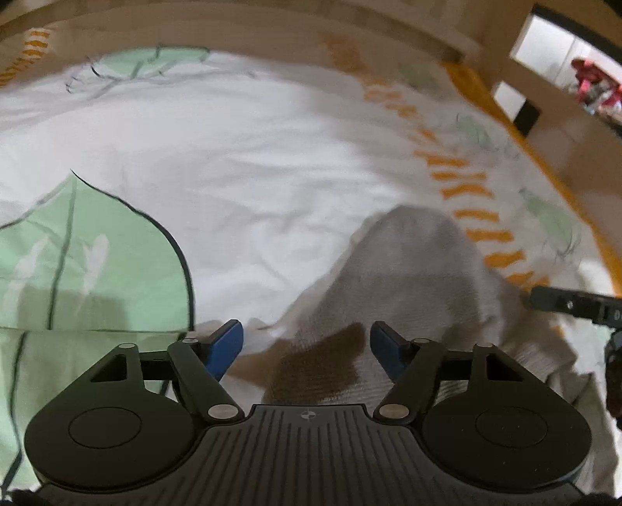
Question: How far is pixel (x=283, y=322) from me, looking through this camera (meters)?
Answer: around 0.165 meters

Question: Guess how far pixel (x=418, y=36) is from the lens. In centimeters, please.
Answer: around 68.1 centimeters

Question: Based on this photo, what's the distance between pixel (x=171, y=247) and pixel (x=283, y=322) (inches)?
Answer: around 3.5 inches

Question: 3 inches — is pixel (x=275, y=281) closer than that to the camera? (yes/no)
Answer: no

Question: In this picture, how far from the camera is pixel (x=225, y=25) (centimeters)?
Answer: around 48.4 centimeters

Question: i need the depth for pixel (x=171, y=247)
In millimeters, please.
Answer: around 176 millimeters

